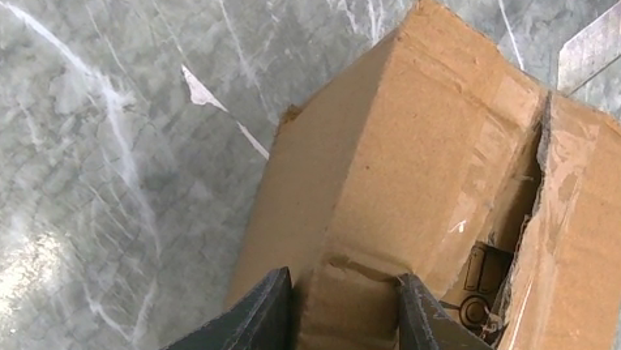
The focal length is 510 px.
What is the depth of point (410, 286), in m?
0.129
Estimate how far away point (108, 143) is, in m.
0.232
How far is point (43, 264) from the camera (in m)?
0.219
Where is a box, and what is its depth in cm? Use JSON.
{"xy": [403, 169], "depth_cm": 14.5}
